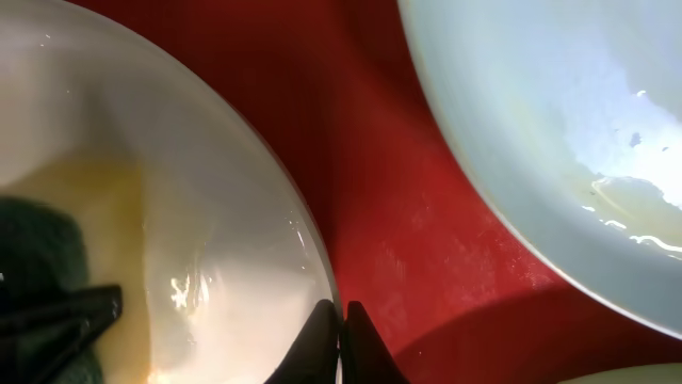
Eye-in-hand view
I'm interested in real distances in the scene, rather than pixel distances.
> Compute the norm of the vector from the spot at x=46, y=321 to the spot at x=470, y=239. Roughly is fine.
around 5 in
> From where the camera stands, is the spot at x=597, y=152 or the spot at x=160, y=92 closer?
the spot at x=597, y=152
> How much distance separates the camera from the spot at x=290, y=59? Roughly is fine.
around 4 in
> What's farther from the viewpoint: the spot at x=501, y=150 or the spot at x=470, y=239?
the spot at x=470, y=239
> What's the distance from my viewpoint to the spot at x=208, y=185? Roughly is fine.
around 4 in
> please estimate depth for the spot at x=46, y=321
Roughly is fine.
around 4 in
